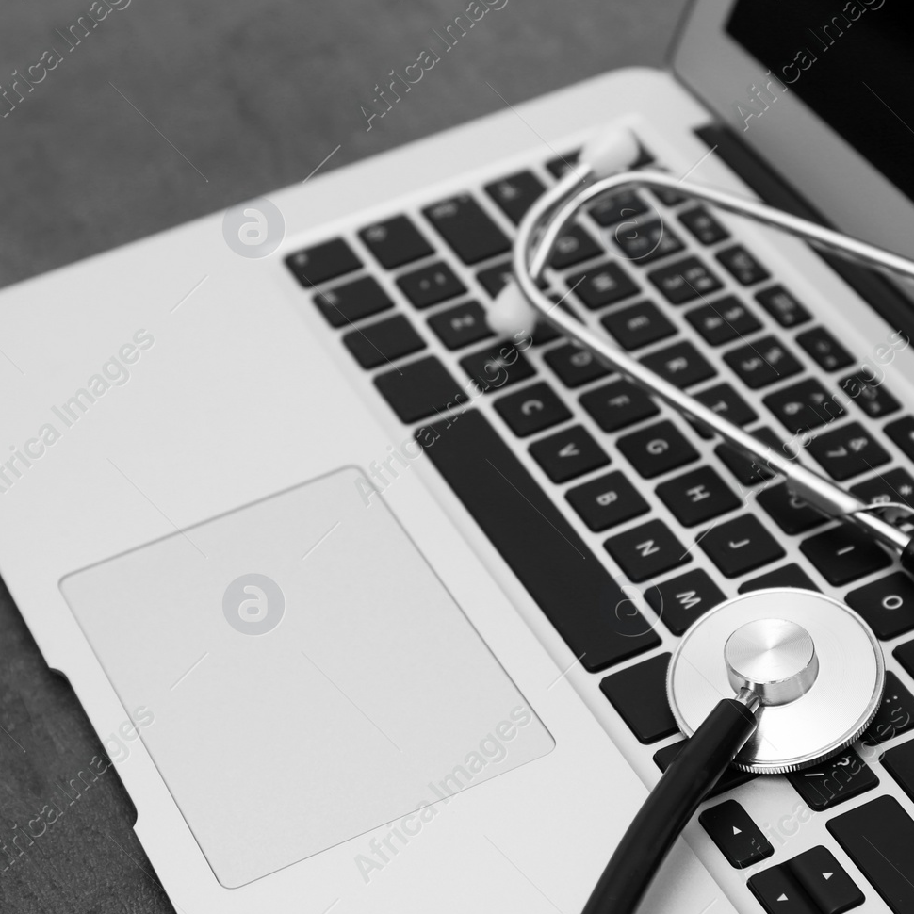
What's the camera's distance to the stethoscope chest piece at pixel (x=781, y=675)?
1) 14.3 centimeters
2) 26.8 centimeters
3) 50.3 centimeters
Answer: 3
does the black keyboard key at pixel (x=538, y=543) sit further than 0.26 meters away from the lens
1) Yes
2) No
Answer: 1
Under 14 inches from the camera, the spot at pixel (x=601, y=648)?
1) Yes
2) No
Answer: 2
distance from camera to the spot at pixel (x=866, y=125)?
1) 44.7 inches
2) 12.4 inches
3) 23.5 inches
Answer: 3
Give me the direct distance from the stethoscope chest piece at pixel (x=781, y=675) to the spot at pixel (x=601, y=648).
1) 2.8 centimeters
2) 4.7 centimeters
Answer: 2
